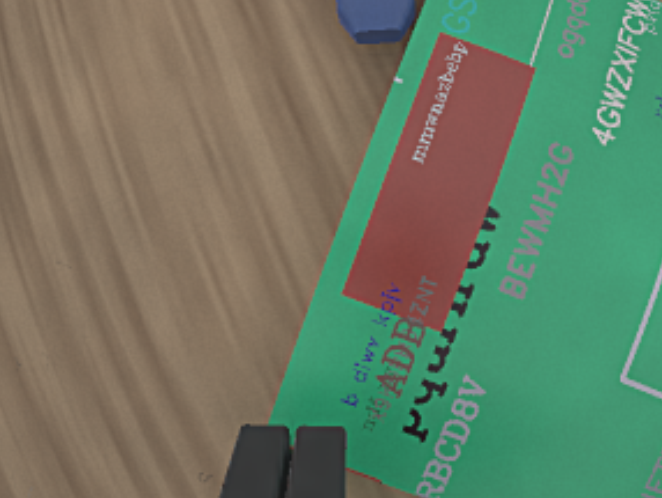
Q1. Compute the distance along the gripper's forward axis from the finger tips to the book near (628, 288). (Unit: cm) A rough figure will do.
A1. ~2 centimetres.

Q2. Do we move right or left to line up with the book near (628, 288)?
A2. Right.

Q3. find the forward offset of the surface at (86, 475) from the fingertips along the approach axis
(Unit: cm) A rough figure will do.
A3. ~3 centimetres.

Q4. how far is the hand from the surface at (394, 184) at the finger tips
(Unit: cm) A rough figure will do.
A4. ~6 centimetres.

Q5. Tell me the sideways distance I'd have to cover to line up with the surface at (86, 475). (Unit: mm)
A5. Left by 63 millimetres.

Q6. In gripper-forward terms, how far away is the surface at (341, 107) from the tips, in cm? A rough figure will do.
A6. ~5 centimetres.

